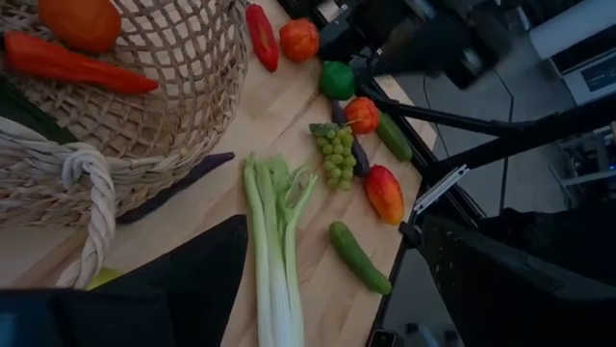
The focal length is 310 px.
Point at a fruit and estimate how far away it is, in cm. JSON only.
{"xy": [362, 112], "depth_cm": 63.0}
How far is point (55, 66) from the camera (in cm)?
32.8
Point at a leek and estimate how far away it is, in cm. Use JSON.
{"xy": [276, 192], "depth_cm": 48.0}
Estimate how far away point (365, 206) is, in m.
0.611
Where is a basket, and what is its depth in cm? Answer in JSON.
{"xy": [148, 134], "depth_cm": 39.0}
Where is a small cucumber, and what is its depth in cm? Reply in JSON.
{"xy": [345, 244], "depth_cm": 50.6}
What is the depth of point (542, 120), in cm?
57.8
